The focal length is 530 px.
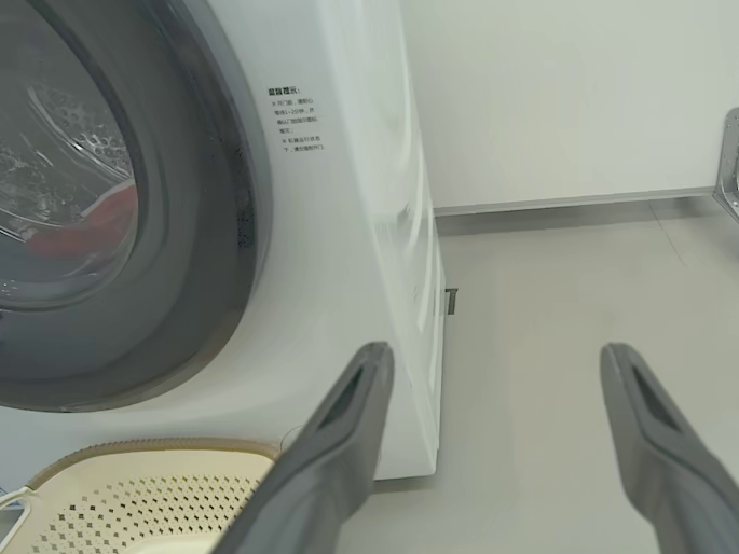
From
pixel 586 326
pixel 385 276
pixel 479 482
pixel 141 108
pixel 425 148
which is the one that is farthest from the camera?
pixel 425 148

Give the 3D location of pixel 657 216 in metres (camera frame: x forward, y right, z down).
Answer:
(1.078, 0.620, -0.141)

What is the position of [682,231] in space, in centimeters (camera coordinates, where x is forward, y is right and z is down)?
(100.0, 63.4, -10.2)

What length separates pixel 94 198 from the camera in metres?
0.522

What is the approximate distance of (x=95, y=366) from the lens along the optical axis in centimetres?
49.6

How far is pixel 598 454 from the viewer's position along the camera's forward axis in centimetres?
58.6

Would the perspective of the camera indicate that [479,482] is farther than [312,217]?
Yes

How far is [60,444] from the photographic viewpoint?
0.613 m

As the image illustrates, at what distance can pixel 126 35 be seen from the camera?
0.366 m

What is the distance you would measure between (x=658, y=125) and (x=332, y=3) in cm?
77.9

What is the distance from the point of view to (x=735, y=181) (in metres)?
0.947

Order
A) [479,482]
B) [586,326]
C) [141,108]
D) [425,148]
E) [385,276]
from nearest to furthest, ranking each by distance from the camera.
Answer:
[141,108], [385,276], [479,482], [586,326], [425,148]

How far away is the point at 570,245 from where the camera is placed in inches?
41.29

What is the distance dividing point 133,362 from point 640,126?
0.902 m

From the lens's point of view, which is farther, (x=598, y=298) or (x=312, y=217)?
(x=598, y=298)

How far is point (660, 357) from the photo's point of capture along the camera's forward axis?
700mm

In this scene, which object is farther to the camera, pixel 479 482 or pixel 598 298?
pixel 598 298

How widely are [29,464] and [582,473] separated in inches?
24.77

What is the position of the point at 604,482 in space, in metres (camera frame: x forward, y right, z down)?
(0.549, 0.268, 0.236)

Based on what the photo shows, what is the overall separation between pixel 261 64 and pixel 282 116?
0.034m

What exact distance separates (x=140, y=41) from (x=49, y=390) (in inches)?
12.56

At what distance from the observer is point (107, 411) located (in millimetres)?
575

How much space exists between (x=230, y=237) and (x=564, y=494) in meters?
0.443
